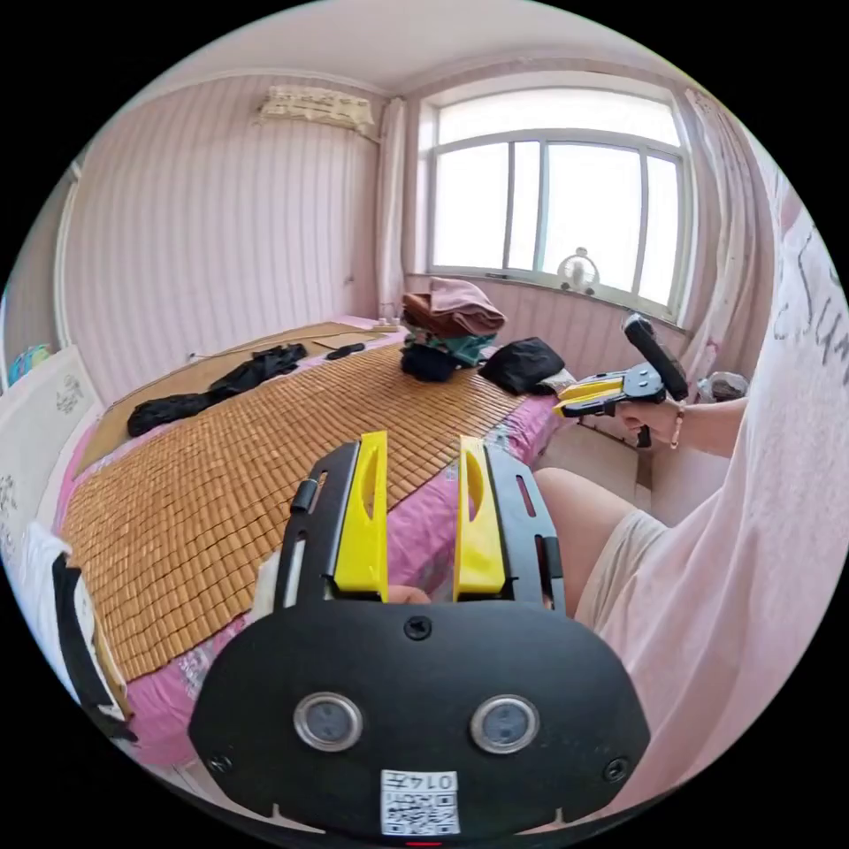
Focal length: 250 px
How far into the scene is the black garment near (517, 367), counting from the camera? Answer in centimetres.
103.5 cm
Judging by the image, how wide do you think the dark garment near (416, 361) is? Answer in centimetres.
15.1 cm
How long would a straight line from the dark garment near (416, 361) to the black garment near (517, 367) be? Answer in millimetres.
445 mm
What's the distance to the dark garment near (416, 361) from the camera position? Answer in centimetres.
105.6 cm
